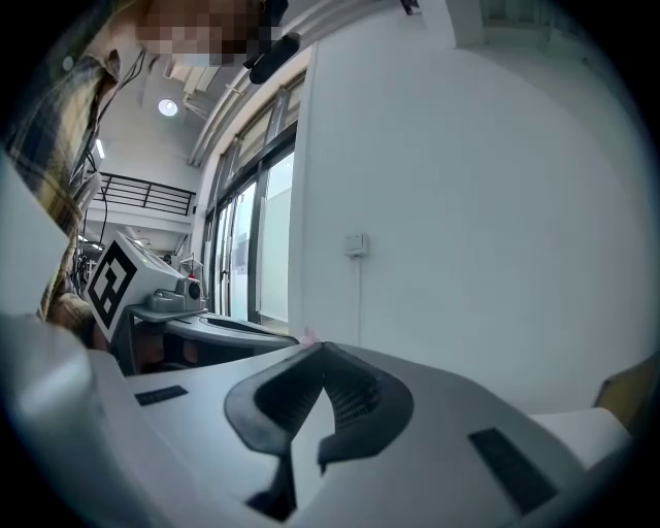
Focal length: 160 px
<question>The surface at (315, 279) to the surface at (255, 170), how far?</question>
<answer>They're about 2.00 meters apart.</answer>
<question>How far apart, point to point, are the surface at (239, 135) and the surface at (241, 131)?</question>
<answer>It's about 0.14 meters.</answer>
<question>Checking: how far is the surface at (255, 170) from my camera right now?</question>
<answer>It's roughly 1.84 meters from the lens.</answer>
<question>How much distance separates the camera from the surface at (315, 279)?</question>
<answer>The camera is 0.72 meters from the surface at (315, 279).</answer>
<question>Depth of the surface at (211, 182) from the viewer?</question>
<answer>The surface at (211, 182) sits about 3.18 meters away.</answer>
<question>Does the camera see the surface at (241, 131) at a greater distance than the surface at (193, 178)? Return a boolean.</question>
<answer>False</answer>
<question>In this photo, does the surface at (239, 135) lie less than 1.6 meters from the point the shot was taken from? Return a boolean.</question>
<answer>False</answer>
